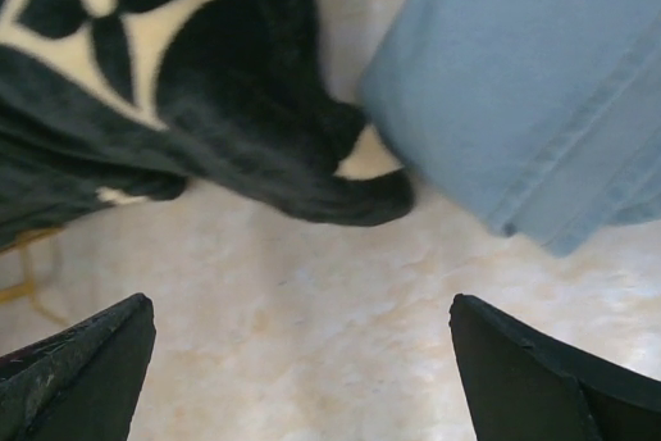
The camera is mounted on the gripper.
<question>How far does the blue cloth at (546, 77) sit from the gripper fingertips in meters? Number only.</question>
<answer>0.238</answer>
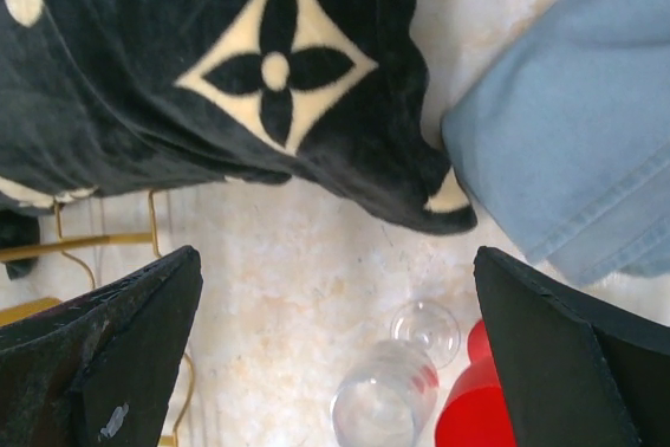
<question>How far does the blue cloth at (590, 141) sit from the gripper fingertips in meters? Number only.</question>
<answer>0.303</answer>
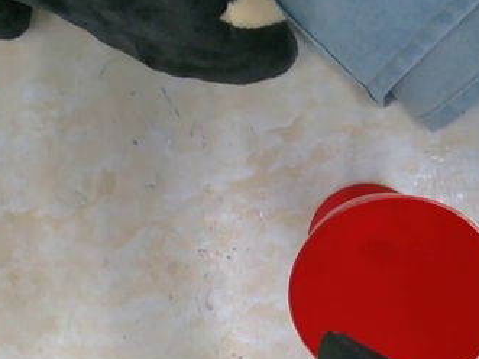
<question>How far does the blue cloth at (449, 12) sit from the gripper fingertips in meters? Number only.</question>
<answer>0.281</answer>
